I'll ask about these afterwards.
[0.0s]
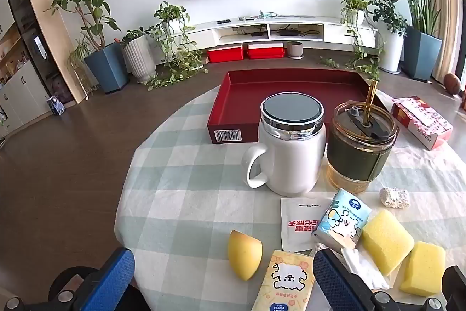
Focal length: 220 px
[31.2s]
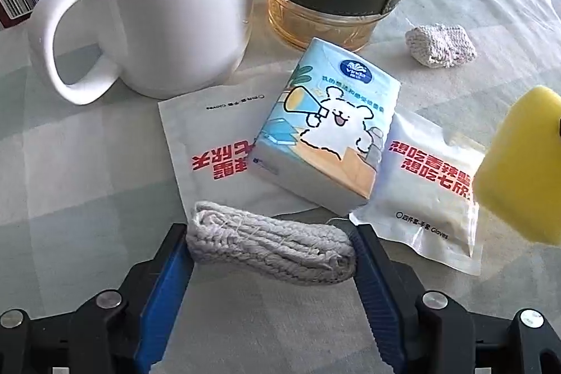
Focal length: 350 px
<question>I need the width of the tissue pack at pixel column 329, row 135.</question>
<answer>~2.0 in</answer>
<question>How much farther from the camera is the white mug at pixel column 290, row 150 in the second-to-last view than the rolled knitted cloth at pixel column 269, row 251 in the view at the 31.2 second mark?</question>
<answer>5.0 in</answer>
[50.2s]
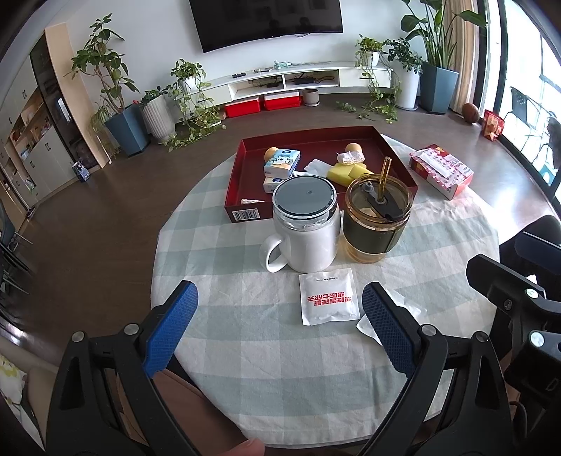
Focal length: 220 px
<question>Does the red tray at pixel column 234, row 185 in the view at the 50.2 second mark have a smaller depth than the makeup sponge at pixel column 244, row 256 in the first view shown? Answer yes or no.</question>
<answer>no</answer>
